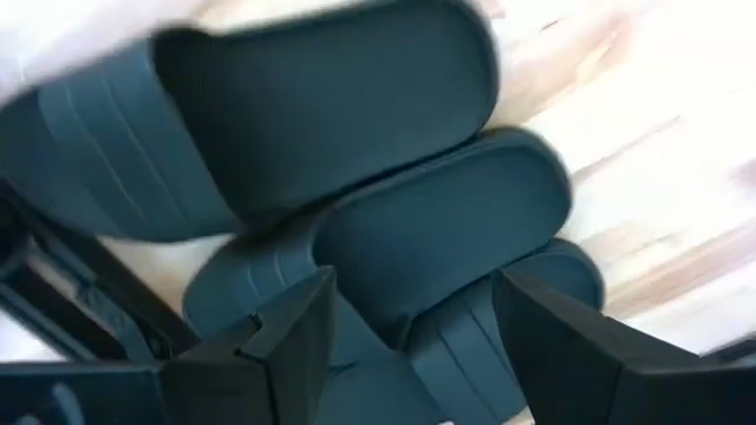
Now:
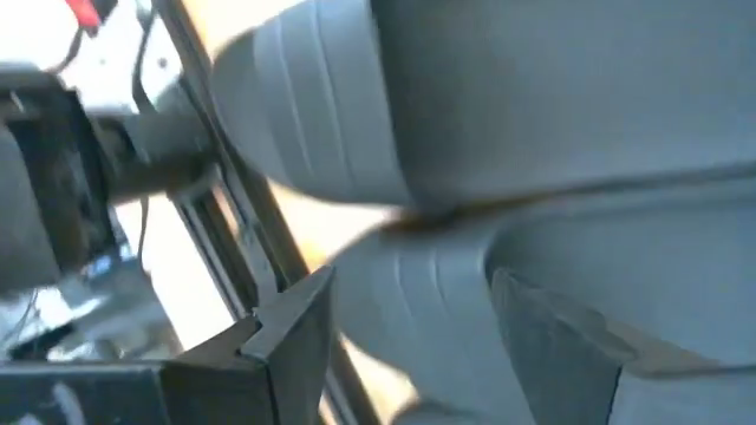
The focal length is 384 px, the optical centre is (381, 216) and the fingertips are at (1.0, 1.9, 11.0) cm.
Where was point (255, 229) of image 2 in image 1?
[98, 286]
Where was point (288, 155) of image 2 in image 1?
[117, 212]
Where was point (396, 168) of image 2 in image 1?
[222, 204]
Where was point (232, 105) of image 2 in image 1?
[27, 168]
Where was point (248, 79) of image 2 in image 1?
[41, 141]
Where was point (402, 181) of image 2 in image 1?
[230, 211]
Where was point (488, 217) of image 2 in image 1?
[308, 218]
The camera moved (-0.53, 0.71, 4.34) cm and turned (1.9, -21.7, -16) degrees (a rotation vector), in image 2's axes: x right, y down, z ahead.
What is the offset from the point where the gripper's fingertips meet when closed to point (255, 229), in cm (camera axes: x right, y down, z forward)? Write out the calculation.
Same point in image 1: (98, 286)
Lens distortion: small, but the point shifts too little to triangulate reliably
Depth by eye ≈ 24.3 cm
Right of the camera = (x - centre x) * depth / focal length = (255 - 381) * 24.3 / 384 = -8.0 cm
Down from the camera = (y - centre y) * depth / focal length = (229 - 216) * 24.3 / 384 = 0.8 cm
From the fingertips = (right, down, depth) - fingertips = (-8.0, 0.8, 24.3) - (1.0, 1.9, 11.0) = (-9.0, -1.1, 13.3) cm
Between the fingers? no
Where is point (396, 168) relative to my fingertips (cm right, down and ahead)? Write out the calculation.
Same point in image 1: (222, 204)
Lens distortion: small
With the camera's turn undone = (222, 204) rotated by (-1.9, 21.7, 16) degrees = (381, 196)
Disparity in y = 196 - 168 = 28 px
Pixels from centre = 196 - 216 = -20 px
Depth = (focal length * move down - pixels from centre * move ahead) / disparity = (384 * 0.71 - (-20) * 4.34) / 28 = (272.64 - (-86.8)) / 28 = 359.44 / 28 = 12.8 cm
Right of the camera = (x - centre x) * depth / focal length = (396 - 381) * 12.8 / 384 = 0.5 cm
Down from the camera = (y - centre y) * depth / focal length = (168 - 216) * 12.8 / 384 = -1.6 cm
From the fingertips = (right, down, depth) - fingertips = (0.5, -1.6, 12.8) - (1.0, 1.9, 11.0) = (-0.5, -3.5, 1.8) cm
Between the fingers? no
